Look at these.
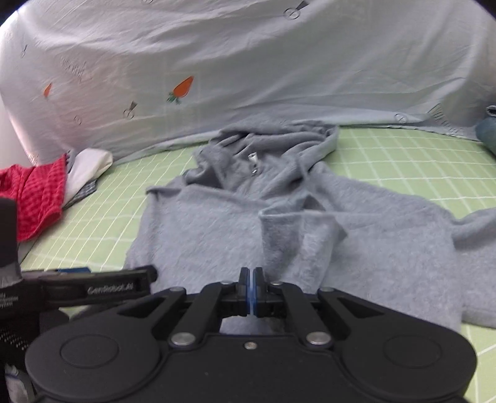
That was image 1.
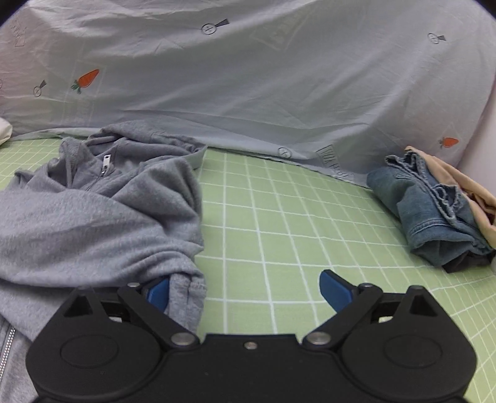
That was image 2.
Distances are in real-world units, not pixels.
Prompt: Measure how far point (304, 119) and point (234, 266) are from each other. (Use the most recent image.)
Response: approximately 34.4 centimetres

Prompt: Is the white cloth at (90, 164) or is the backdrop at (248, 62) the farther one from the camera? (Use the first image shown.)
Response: the white cloth

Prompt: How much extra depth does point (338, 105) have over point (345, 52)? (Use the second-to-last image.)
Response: approximately 7.3 centimetres

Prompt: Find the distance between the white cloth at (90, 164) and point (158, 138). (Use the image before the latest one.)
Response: approximately 18.3 centimetres

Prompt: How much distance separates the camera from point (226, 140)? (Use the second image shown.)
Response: approximately 43.7 centimetres

